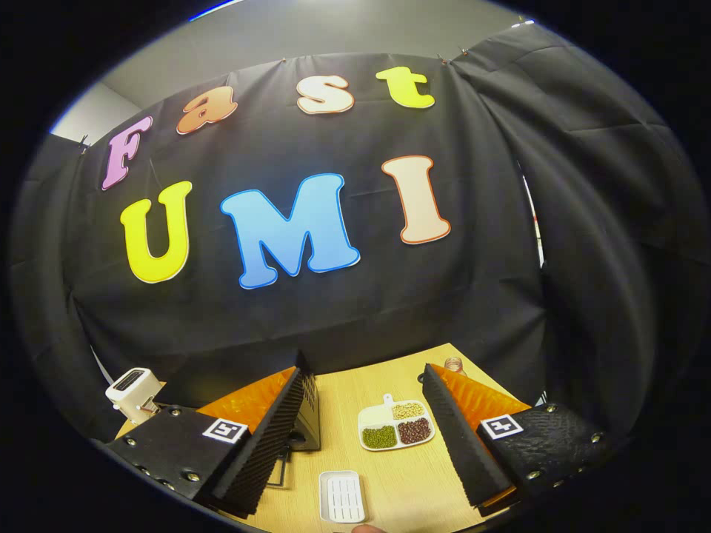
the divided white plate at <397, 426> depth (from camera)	379 mm.
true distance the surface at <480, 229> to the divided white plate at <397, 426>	645 mm.
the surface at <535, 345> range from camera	629 mm.
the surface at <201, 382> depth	568 mm.
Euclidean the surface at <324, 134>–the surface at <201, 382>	959 mm.
